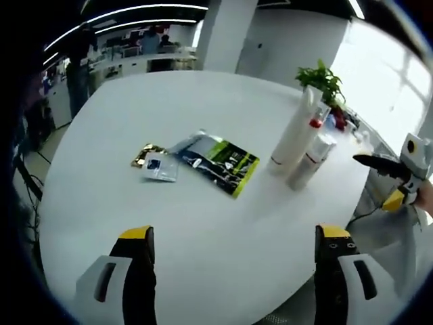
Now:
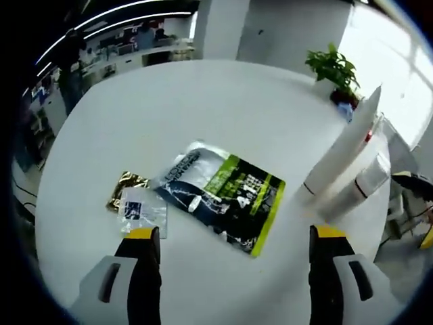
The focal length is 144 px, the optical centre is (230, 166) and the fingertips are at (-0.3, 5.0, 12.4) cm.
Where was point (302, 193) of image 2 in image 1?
[271, 164]
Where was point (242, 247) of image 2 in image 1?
[226, 190]
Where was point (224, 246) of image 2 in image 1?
[214, 188]
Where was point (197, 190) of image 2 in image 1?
[199, 156]
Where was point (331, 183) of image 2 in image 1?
[289, 155]
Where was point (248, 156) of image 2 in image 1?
[235, 142]
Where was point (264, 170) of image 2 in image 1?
[245, 151]
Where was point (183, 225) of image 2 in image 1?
[187, 174]
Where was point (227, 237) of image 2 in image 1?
[217, 183]
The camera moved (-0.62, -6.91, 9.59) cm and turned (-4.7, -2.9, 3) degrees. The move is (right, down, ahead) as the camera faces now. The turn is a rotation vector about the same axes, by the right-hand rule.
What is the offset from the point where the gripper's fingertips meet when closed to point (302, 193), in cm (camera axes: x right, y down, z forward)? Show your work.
Match in image 1: (271, 164)
Lens distortion: too large to triangulate
Depth by eye ≈ 18.0 cm
Right of the camera ≈ 10.1 cm
Down from the camera ≈ 3.8 cm
Offset = (right, down, depth) − fingertips = (10.1, 3.8, 18.0) − (-0.3, 5.0, 12.4) = (10.4, -1.2, 5.6) cm
Would the fingertips close on that exact spot? no
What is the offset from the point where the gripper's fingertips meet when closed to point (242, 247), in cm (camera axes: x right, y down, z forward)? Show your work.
Match in image 1: (226, 190)
Lens distortion: too large to triangulate
Depth by eye ≈ 14.1 cm
Right of the camera ≈ 1.4 cm
Down from the camera ≈ 9.0 cm
Offset = (right, down, depth) − fingertips = (1.4, 9.0, 14.1) − (-0.3, 5.0, 12.4) = (1.7, 4.0, 1.7) cm
Would the fingertips close on that exact spot? no
